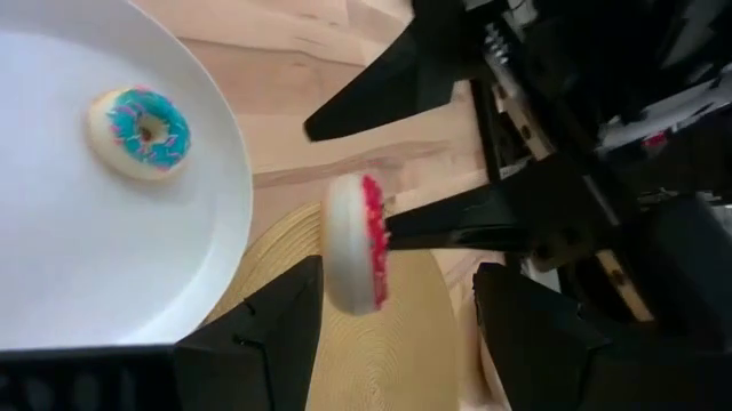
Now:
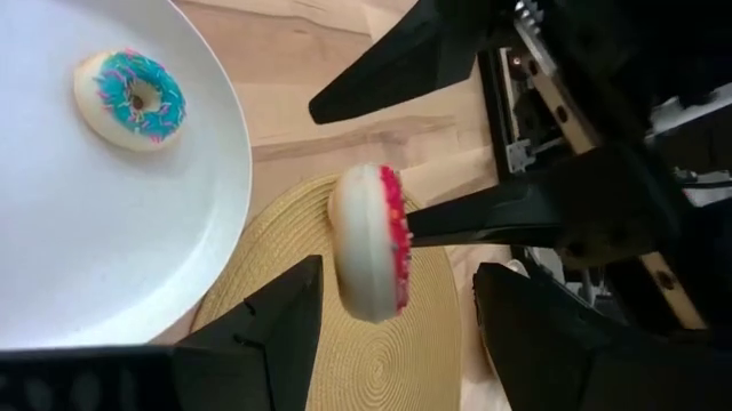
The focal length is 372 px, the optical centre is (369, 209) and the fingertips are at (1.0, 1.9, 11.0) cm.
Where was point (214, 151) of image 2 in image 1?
[216, 177]
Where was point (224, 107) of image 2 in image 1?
[227, 137]
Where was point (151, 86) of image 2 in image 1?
[159, 119]
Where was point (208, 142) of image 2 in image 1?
[211, 169]
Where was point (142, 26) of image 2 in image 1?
[153, 65]
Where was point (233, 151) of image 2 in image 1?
[234, 177]
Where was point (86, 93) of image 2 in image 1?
[99, 127]
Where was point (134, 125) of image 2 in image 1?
[142, 156]
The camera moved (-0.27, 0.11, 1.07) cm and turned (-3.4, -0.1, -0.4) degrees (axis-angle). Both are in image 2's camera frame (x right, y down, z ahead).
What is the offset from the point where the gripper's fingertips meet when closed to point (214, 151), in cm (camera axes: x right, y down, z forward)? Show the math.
Same point in image 1: (216, 177)
Lens distortion: small
With the camera's turn undone = (216, 177) rotated by (3.4, 0.1, 0.4) degrees = (216, 154)
Parallax in y = 154 - 151 = 3 px, too small to triangulate
Depth by eye: about 22.2 cm
Right of the camera = (x - centre x) * depth / focal length = (214 - 369) * 22.2 / 372 = -9.2 cm
Down from the camera = (y - centre y) * depth / focal length = (151 - 209) * 22.2 / 372 = -3.5 cm
Offset = (right, down, depth) - fingertips = (-9.2, -3.5, 22.2) - (1.0, 1.9, 11.0) = (-10.2, -5.4, 11.2) cm
Is that point where the fingertips would close? no
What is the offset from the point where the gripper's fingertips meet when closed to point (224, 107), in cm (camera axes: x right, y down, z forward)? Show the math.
Same point in image 1: (227, 137)
Lens distortion: small
With the camera's turn undone = (227, 137) rotated by (3.4, 0.1, 0.4) degrees = (226, 113)
Parallax in y = 113 - 107 = 6 px, too small to triangulate
Depth by eye: about 22.1 cm
Right of the camera = (x - centre x) * depth / focal length = (224 - 369) * 22.1 / 372 = -8.6 cm
Down from the camera = (y - centre y) * depth / focal length = (107 - 209) * 22.1 / 372 = -6.1 cm
Offset = (right, down, depth) - fingertips = (-8.6, -6.1, 22.1) - (1.0, 1.9, 11.0) = (-9.6, -8.0, 11.1) cm
Is that point where the fingertips would close? no
